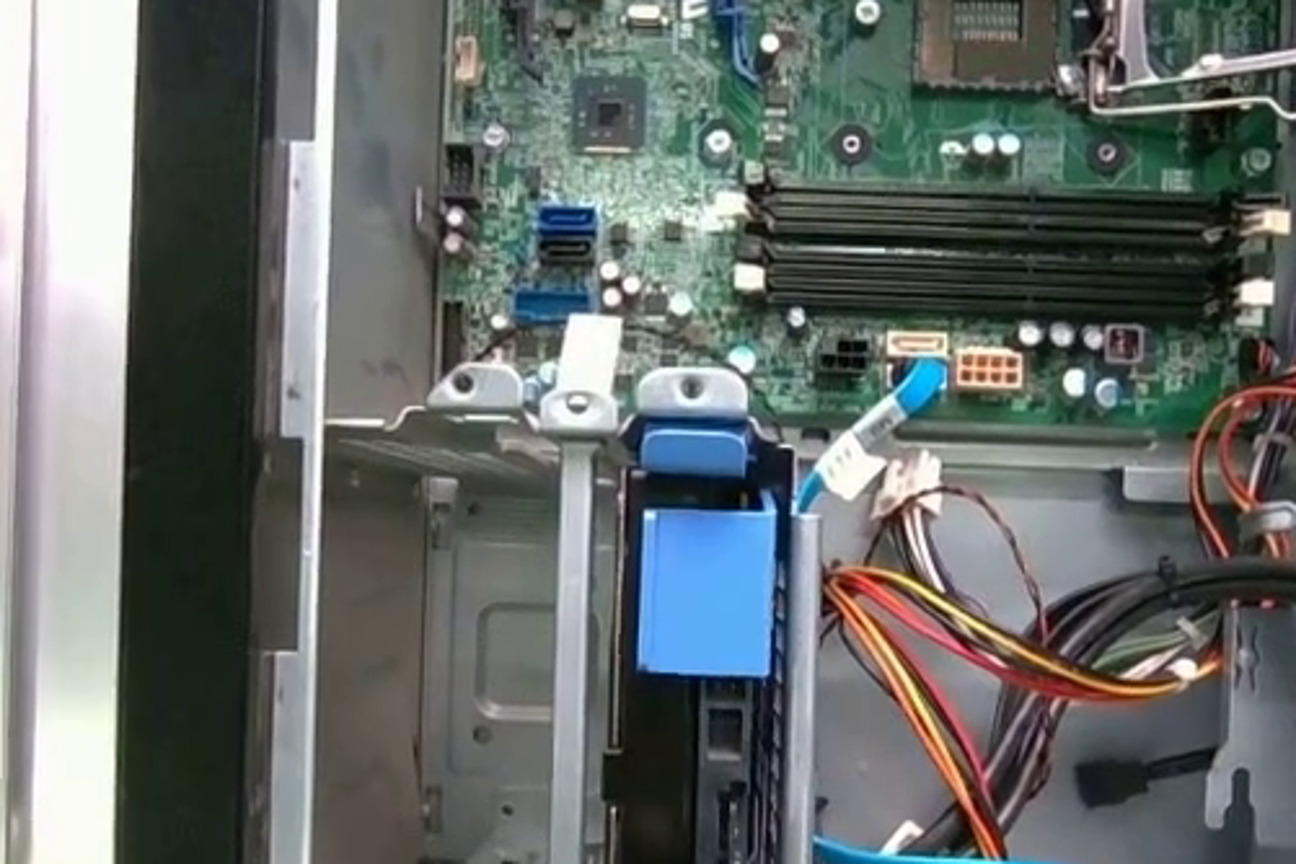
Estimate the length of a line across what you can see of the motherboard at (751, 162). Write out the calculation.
Real span ≈ 24.1 cm
Edge pixels: (447, 156), (1277, 175)
Span in the image = √((1277 - 447)² + (175 - 156)²) = 830 px
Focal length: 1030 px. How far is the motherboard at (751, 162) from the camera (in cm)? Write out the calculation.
Distance from the camera = focal length · real span / span in the image = 1030 · 24.1 / 830 = 29.9 cm
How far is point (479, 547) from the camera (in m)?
0.314
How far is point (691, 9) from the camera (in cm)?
29.7
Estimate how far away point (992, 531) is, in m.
0.307
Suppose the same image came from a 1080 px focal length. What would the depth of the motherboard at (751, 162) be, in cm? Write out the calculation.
Distance from the camera = focal length · real span / span in the image = 1080 · 24.1 / 830 = 31.4 cm
